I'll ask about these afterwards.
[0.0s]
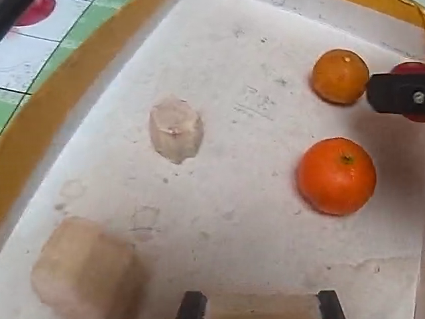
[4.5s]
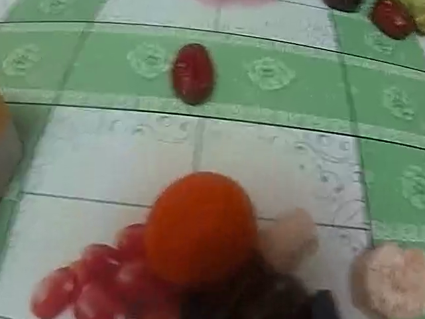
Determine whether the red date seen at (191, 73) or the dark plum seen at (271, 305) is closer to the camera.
The dark plum.

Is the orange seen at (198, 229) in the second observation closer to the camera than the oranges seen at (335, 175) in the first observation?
Yep.

